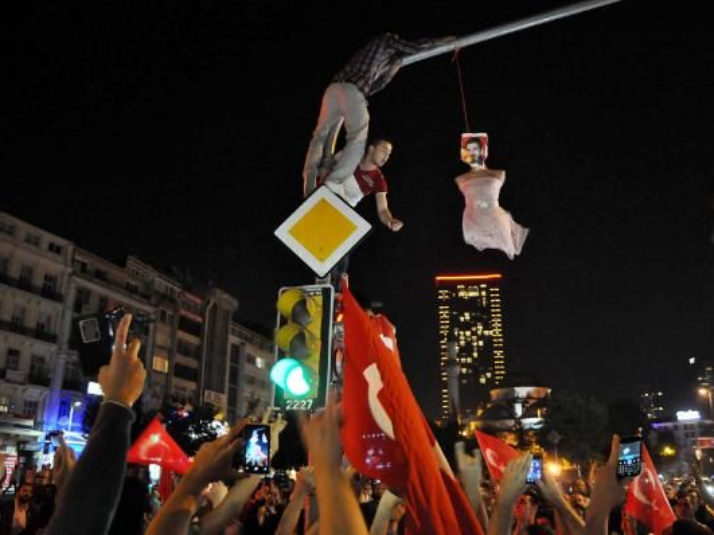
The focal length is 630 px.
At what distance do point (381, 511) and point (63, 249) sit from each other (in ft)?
178

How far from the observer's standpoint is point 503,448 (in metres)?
10.5

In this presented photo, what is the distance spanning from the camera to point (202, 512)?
259 inches

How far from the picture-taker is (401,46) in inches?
301

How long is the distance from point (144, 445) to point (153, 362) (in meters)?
55.6

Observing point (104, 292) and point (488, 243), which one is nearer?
point (488, 243)

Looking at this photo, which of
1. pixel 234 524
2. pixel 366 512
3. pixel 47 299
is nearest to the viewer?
pixel 234 524

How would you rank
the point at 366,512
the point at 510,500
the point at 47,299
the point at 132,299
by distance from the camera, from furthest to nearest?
the point at 132,299, the point at 47,299, the point at 366,512, the point at 510,500

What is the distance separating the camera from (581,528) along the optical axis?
3585 mm

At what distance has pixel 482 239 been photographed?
852 cm

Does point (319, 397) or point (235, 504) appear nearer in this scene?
point (235, 504)

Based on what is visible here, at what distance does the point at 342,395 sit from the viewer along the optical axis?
3287mm

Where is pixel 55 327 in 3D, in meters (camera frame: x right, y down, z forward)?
(-24.36, 4.83, 51.15)

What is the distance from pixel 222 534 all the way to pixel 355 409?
118 cm

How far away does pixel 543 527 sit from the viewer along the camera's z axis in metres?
5.02

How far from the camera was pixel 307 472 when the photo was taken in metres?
4.55

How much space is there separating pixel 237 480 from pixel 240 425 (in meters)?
0.28

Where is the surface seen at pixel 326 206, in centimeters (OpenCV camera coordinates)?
(-26, -51, 532)

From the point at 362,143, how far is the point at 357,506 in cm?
607

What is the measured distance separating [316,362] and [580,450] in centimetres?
7294

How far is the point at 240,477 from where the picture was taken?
308cm

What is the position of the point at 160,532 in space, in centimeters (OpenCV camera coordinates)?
(-81, 110, 262)
